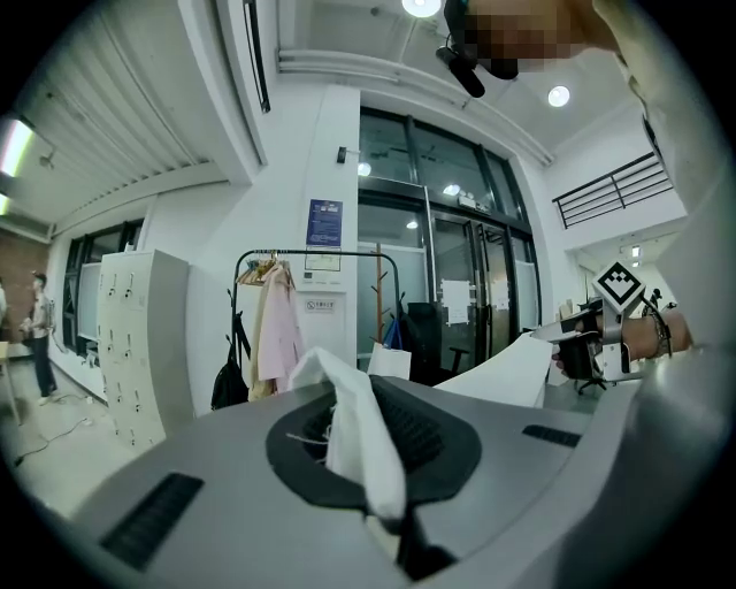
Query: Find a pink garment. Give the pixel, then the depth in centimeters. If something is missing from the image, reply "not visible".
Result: (278, 335), 77.4cm
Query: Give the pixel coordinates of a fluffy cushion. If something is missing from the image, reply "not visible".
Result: not visible
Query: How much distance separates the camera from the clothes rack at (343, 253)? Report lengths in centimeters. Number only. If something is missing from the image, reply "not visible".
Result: 110.3
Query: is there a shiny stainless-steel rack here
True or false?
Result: False
